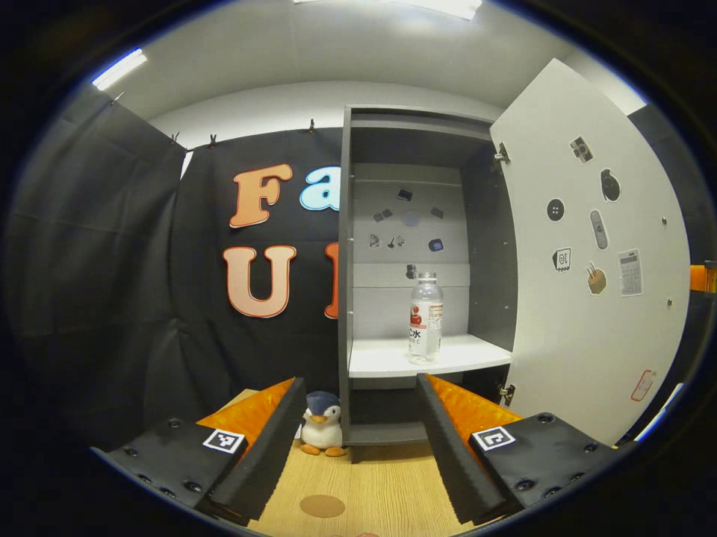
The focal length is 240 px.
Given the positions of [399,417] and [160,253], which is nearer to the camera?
[399,417]

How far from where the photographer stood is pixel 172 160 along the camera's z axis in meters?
0.80

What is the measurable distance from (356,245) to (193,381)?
3.058 ft

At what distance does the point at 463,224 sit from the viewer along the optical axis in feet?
2.18

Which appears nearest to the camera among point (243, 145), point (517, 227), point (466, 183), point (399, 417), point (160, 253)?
point (517, 227)

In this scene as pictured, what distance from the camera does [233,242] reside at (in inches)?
33.40

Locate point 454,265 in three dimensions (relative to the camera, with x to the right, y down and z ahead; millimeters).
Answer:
(276, -11, 647)

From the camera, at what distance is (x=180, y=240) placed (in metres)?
0.82

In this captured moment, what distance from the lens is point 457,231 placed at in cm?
66.3

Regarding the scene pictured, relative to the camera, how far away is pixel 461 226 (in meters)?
0.66

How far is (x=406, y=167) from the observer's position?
689 mm

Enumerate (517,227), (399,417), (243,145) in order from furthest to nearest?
(243,145) → (399,417) → (517,227)

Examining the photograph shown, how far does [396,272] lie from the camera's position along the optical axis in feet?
2.14

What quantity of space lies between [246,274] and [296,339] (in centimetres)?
33.3

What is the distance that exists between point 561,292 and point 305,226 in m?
0.79

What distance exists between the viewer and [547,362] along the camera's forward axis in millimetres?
273

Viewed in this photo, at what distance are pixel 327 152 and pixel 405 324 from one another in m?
0.83

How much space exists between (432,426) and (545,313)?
0.35m

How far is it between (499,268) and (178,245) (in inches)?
45.50

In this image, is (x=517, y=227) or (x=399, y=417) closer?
(x=517, y=227)

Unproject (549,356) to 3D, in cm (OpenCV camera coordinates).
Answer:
(31.3, 16.1, 27.2)

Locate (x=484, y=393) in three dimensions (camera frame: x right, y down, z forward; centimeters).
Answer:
(31.7, 35.6, 46.2)
